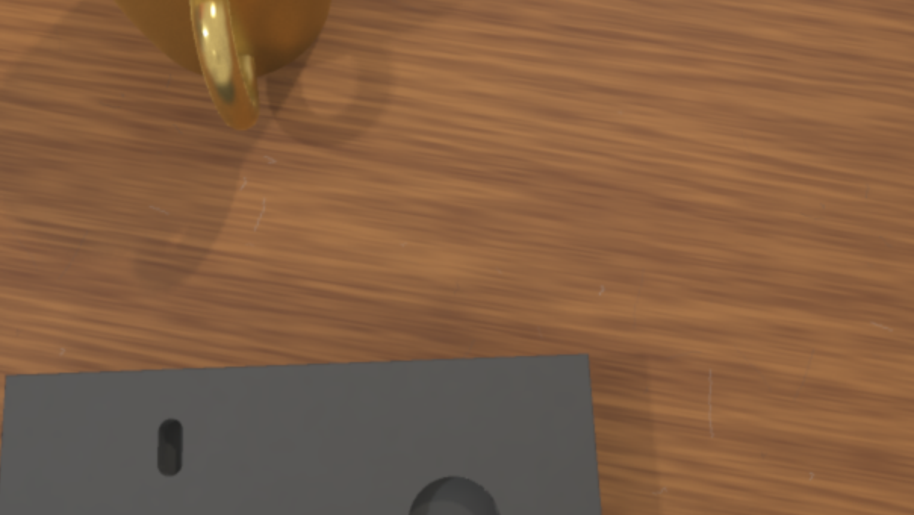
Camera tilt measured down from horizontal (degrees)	75
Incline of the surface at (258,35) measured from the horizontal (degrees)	86
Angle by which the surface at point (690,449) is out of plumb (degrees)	90
